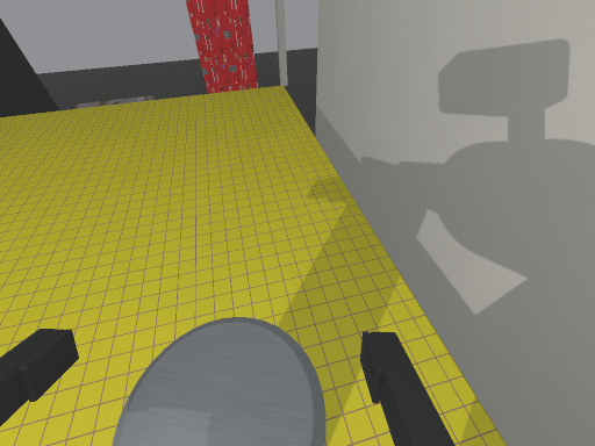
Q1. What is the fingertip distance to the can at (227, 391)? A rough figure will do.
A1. ~2 cm.

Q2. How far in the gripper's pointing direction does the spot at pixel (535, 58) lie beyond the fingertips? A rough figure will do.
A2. ~13 cm.

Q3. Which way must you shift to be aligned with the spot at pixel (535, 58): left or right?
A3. Right.

